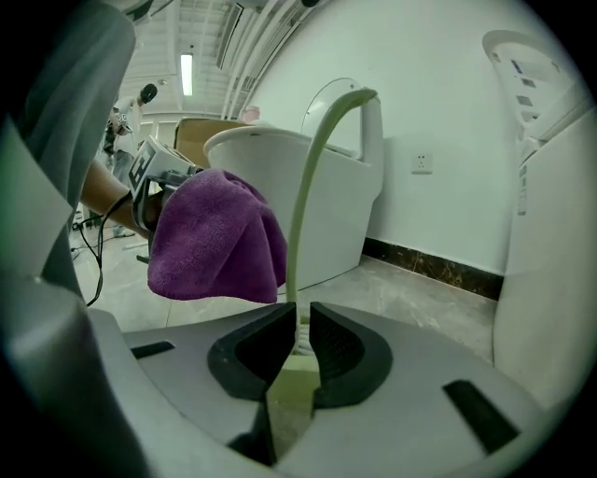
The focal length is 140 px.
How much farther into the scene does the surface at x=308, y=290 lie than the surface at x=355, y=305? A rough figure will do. Approximately 77mm.
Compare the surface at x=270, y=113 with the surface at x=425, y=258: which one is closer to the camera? The surface at x=425, y=258 is nearer.
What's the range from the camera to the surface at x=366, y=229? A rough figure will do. I'd estimate 516mm.
